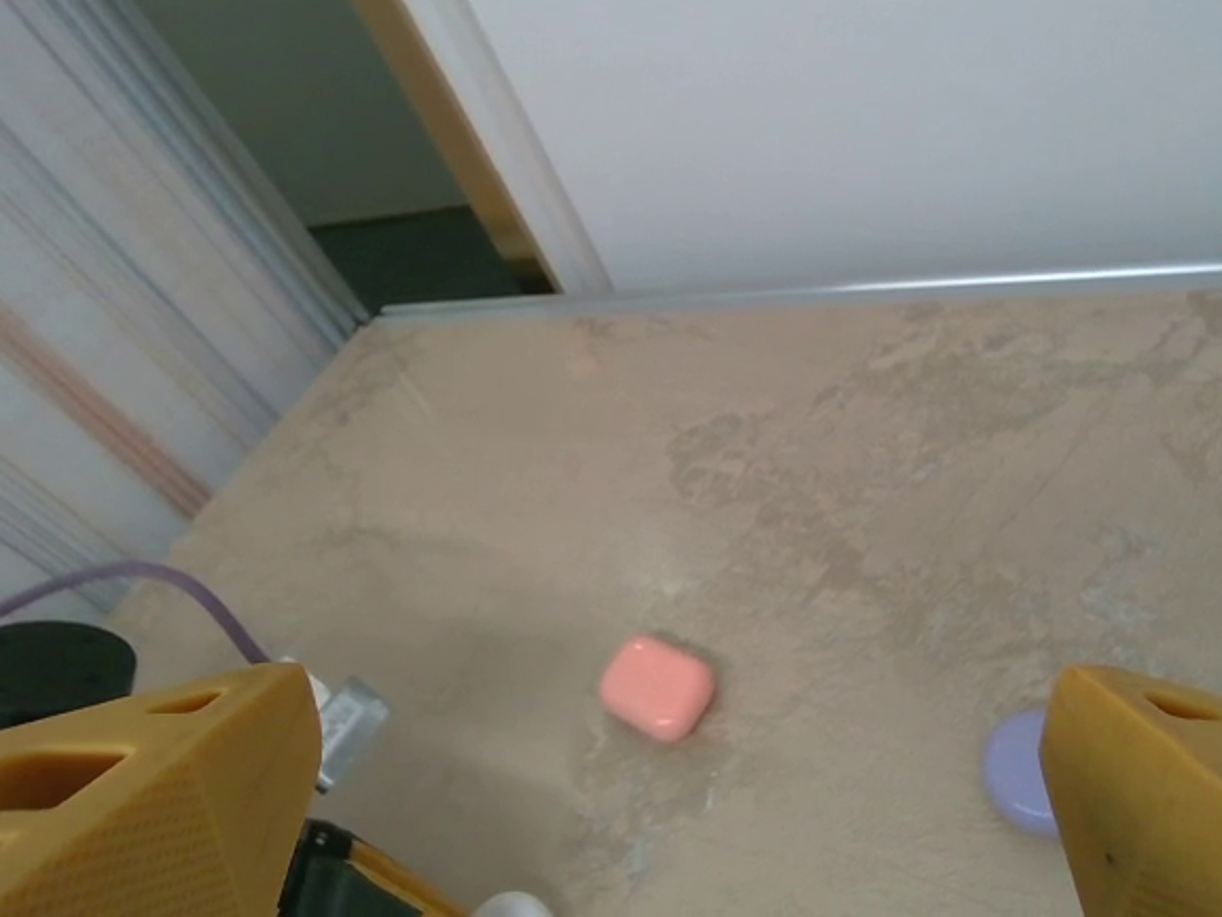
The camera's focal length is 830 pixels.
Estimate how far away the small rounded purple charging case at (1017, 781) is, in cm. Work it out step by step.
Physical size ≈ 4.3 cm
Edge pixels: (1011, 716), (1022, 826)
Size in pixels = √((1022 − 1011)² + (826 − 716)²) = 111 px
Depth = focal length × physical size / size in pixels = 830 × 4.3 / 111 = 32.2 cm
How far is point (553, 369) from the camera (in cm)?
70.0
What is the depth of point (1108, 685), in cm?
8.4
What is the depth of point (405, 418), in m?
0.731
